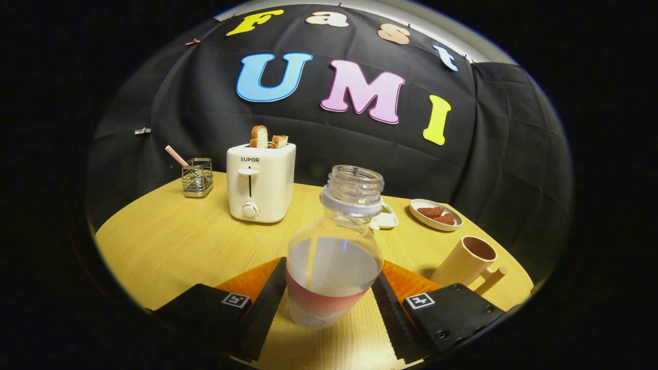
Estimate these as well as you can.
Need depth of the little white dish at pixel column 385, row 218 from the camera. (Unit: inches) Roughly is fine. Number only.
16
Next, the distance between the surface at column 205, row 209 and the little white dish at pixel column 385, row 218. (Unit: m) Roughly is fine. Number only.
0.44
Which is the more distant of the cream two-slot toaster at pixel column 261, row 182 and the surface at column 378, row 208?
cream two-slot toaster at pixel column 261, row 182
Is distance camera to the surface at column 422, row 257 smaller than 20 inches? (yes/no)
Yes
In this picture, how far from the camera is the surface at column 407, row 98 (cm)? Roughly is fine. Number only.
61
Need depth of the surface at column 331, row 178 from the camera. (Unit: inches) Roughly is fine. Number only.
3
